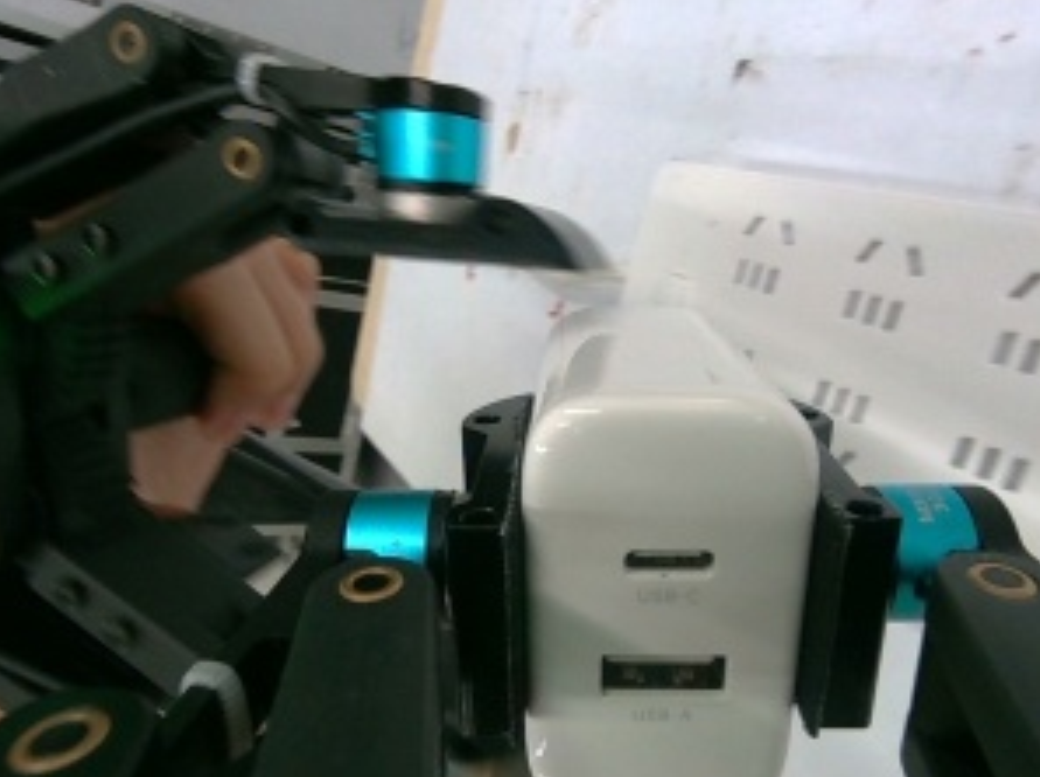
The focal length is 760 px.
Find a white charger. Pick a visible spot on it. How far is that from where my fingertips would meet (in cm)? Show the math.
Where the fingertips would meet: at (619, 456), depth ~ 11.2 cm
White charger: at (670, 449), depth ~ 7.6 cm
Ahead = object depth - fingertip depth = 7.6 - 11.2 = -3.6 cm
Right of the fingertips ~ 0.2 cm
Down from the fingertips ~ -0.3 cm
Straight-line distance = sqrt(ahead**2 + right**2 + down**2) = sqrt((-3.6)**2 + 0.2**2 + (-0.3)**2) = 3.6 cm
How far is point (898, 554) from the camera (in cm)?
8.3
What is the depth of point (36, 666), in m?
0.132
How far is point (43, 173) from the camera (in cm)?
12.0
